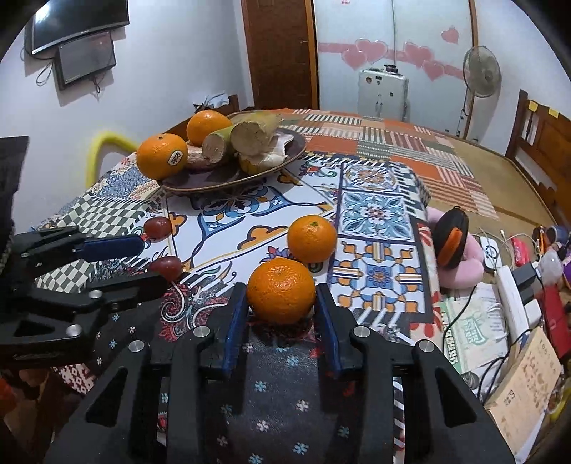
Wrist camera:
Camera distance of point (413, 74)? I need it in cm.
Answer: 124.8 centimeters
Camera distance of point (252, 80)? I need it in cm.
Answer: 231.5 centimeters
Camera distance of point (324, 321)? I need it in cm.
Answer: 9.2 centimeters
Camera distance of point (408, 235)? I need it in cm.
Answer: 16.1 centimeters
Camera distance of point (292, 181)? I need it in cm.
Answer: 23.5 centimeters
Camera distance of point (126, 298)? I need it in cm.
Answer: 9.5 centimeters
